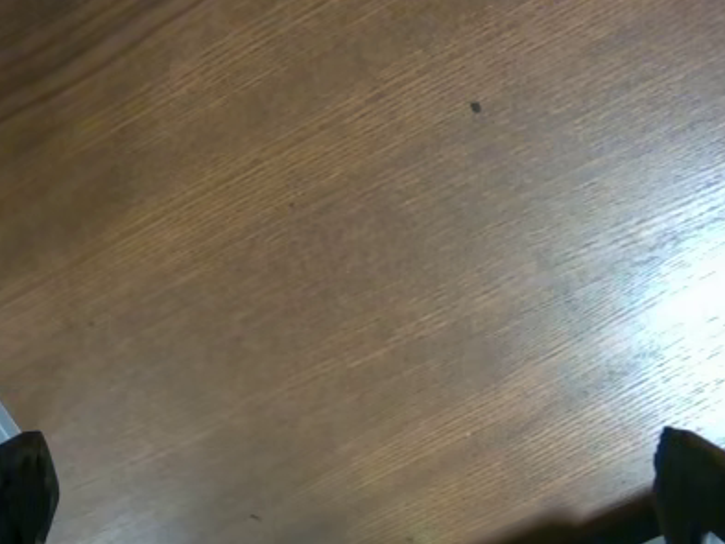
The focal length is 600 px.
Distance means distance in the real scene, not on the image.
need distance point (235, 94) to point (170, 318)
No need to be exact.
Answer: About 0.11 m
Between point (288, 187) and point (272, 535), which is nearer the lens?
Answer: Point (288, 187)
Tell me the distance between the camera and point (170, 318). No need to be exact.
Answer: About 0.29 m
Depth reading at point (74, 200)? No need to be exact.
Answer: About 0.28 m
